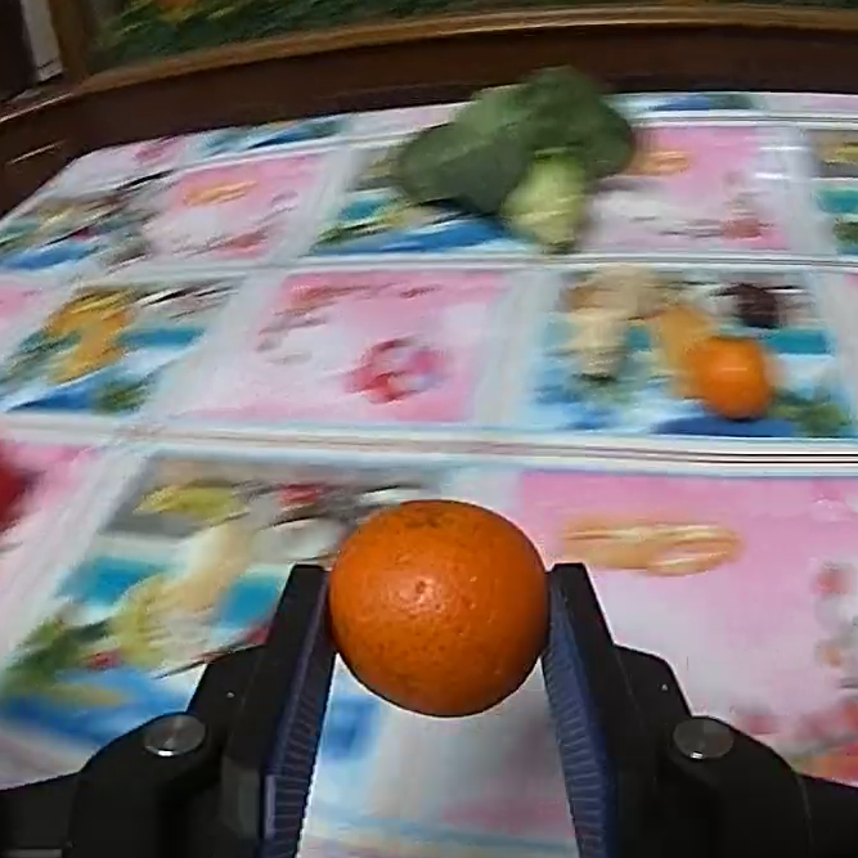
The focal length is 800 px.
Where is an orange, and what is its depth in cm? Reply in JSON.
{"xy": [438, 596], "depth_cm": 9.9}
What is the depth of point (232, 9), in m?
1.211
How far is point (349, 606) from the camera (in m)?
0.102
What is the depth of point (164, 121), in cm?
129.9
